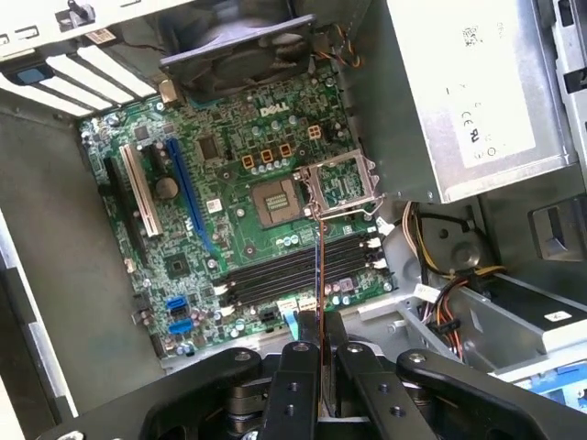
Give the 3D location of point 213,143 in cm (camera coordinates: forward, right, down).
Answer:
(34.0, -7.6, -7.6)

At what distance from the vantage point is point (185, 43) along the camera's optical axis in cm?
20.3

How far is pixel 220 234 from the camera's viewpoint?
350 millimetres

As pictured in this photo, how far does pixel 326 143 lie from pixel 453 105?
153mm

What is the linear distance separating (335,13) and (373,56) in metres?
0.045

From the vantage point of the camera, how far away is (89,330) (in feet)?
0.903

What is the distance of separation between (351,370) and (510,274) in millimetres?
296

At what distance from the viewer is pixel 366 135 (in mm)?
325

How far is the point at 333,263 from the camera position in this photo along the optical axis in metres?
0.350

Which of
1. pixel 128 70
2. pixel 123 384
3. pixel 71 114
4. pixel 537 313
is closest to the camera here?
pixel 537 313

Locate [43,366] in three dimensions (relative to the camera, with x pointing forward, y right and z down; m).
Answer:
(0.200, -0.140, 0.079)

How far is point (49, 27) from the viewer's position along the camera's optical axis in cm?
18.0

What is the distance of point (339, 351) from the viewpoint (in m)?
0.118

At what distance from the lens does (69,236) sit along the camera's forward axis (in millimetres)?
285

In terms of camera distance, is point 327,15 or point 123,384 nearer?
point 327,15

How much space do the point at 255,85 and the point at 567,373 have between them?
0.288 m

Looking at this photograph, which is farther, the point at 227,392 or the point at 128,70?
the point at 128,70
